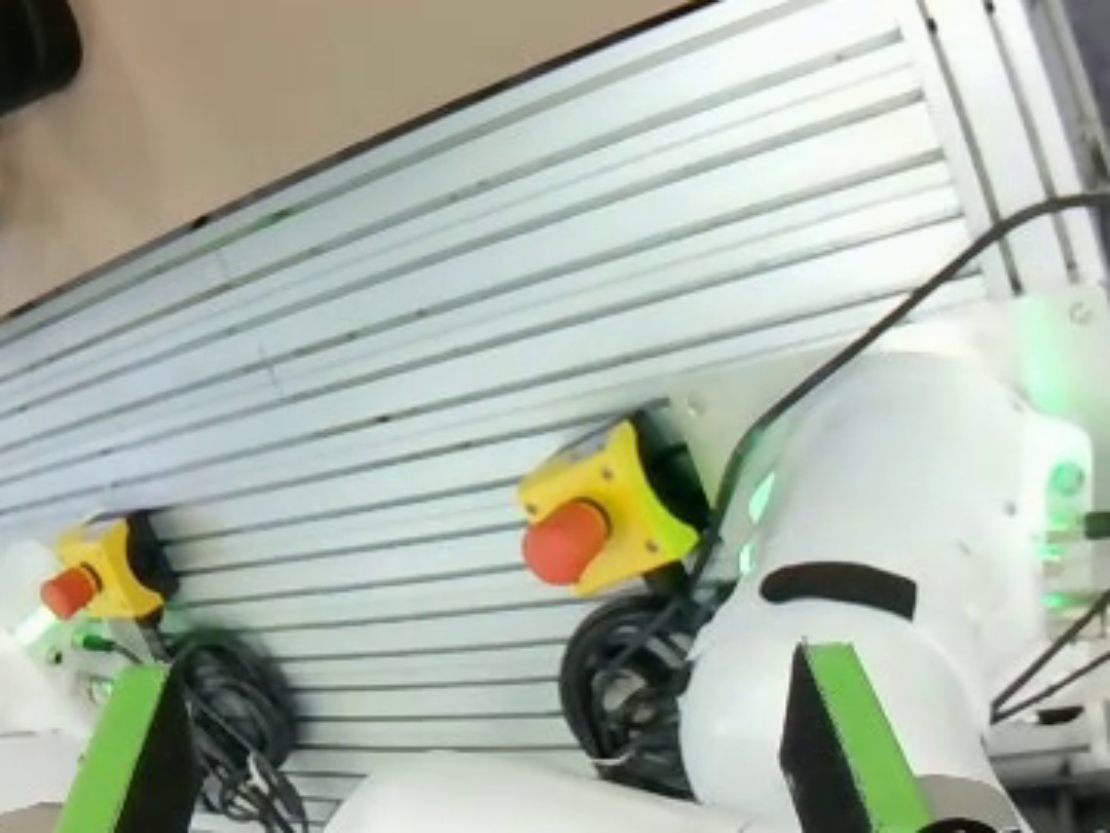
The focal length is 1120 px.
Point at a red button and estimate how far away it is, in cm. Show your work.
Pixel: (556, 547)
Edge pixels: (535, 573), (598, 509)
Apparent size = √((598 − 535)² + (573 − 509)²) = 90 px
Real size ≈ 4.8 cm
Depth = focal length × real size ÷ apparent size = 1120 × 4.8 ÷ 90 = 59.7 cm
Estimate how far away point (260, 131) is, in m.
0.523
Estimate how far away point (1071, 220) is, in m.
0.477
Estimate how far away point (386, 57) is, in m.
0.474
